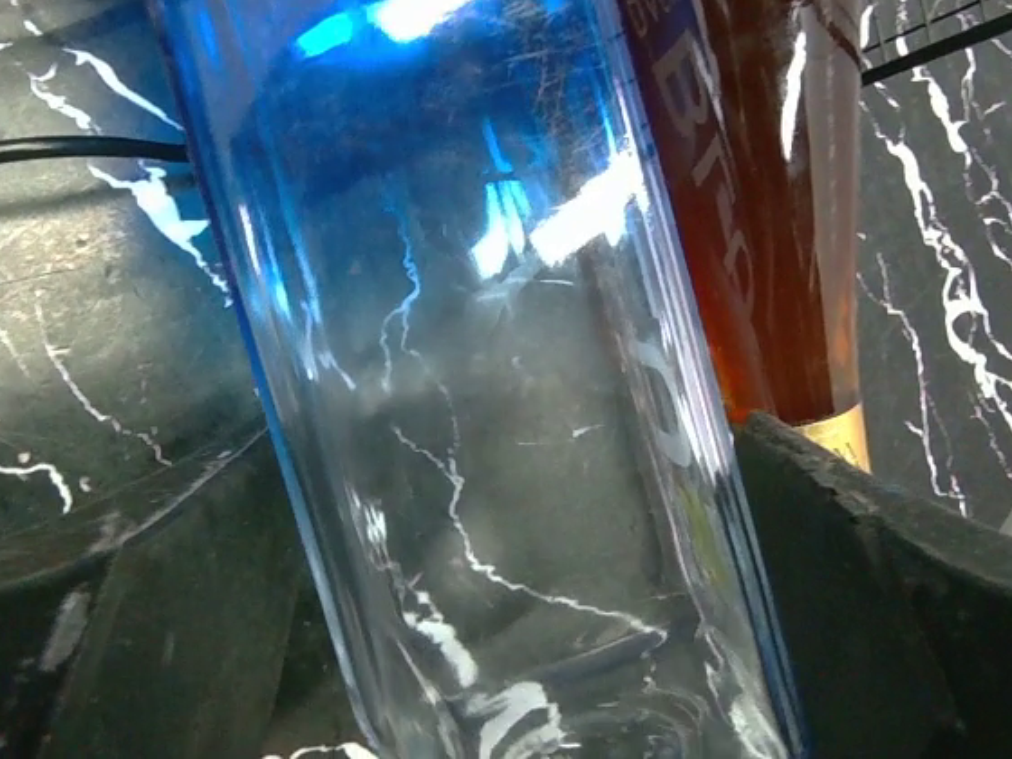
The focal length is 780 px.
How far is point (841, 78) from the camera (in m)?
0.157
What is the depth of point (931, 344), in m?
0.278
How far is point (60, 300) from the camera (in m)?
0.142
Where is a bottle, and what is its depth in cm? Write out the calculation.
Pixel: (403, 73)
Opposite edges: (258, 377), (681, 265)
Size in the image = √((681 - 258)² + (377 - 265)²) = 438 px
True size ≈ 6.2 cm
Depth = focal length × true size / size in the image = 780 × 6.2 / 438 = 11.0 cm
